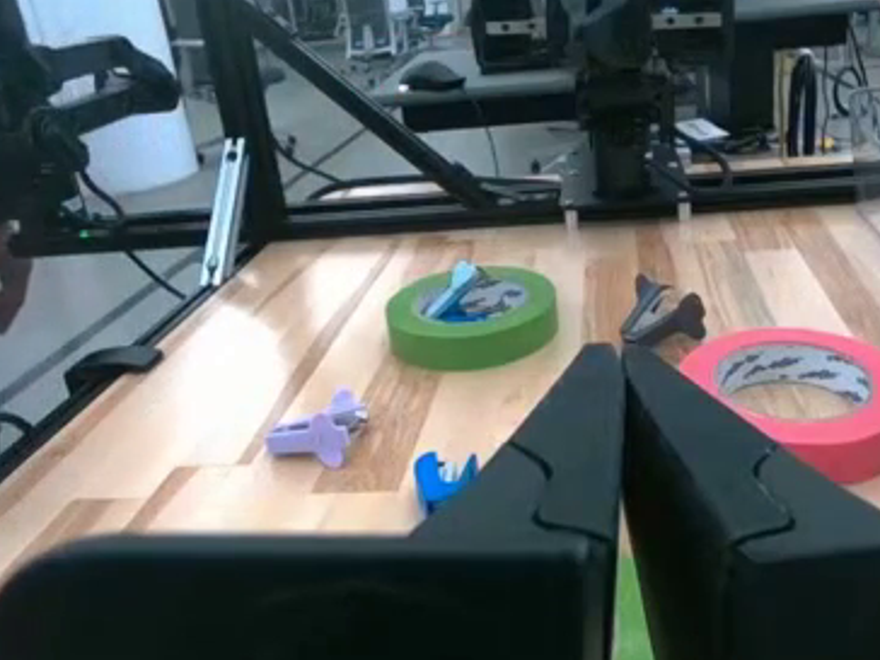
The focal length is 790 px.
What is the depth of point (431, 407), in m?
0.465
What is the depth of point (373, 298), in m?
0.627
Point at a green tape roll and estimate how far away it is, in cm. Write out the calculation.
Position in the image: (487, 344)
Endpoints: (390, 331), (555, 307)
Apparent span = √((555 − 390)² + (331 − 307)²) = 167 px
Physical span ≈ 11.1 cm
Depth = focal length × physical span / apparent span = 790 × 11.1 / 167 = 52.5 cm
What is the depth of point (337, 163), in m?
4.025
